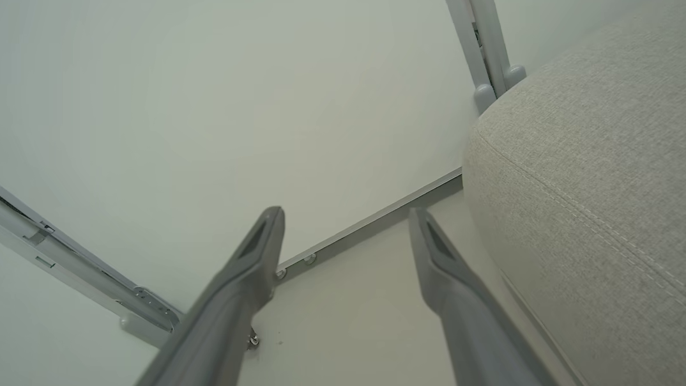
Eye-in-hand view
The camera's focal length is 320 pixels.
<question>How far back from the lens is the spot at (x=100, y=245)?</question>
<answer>About 73.1 cm.</answer>
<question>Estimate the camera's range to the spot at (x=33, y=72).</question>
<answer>About 51.8 cm.</answer>
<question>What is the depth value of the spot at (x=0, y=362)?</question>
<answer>About 46.8 cm.</answer>
